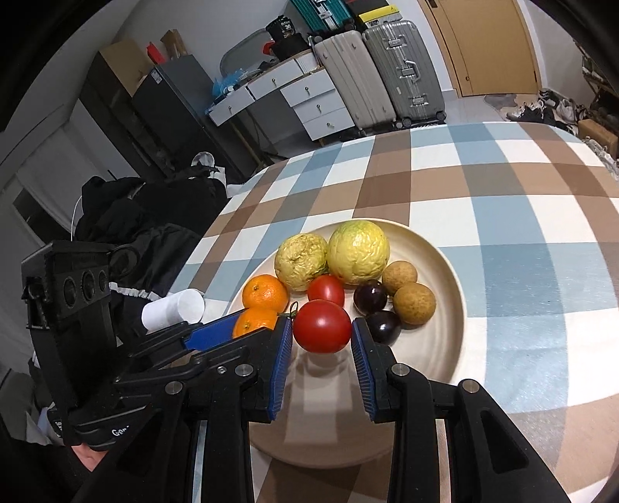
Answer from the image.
camera distance difference the spot at pixel x=271, y=139 vs the spot at pixel x=305, y=178 (cm) ... 205.7
camera distance difference the spot at pixel x=226, y=141 vs the spot at pixel x=481, y=238 (cm) ... 185.8
camera distance difference the spot at pixel x=212, y=198 vs the spot at pixel x=241, y=356 (cm) ... 66.9
distance the spot at pixel x=271, y=139 to the spot at pixel x=212, y=198 (cm) ... 210.9
real distance the spot at pixel x=305, y=178 to the spot at pixel x=226, y=141 (cm) ... 218.6
the spot at pixel x=238, y=168 distance from lens (cm) ... 211.6
the spot at pixel x=241, y=356 → the spot at pixel x=238, y=168 length (cm) ... 237.9
